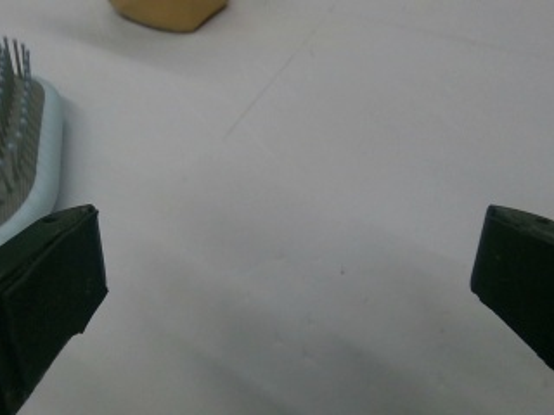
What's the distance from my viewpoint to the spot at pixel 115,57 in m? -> ~0.223 m.
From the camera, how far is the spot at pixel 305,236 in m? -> ~0.153 m.
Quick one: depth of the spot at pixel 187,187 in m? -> ~0.165 m.
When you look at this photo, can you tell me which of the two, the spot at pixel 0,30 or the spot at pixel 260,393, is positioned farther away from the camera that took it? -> The spot at pixel 0,30.
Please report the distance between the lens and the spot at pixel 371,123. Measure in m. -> ~0.192 m.
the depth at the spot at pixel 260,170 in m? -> ~0.172 m.
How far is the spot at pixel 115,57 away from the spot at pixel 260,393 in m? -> ~0.205 m.
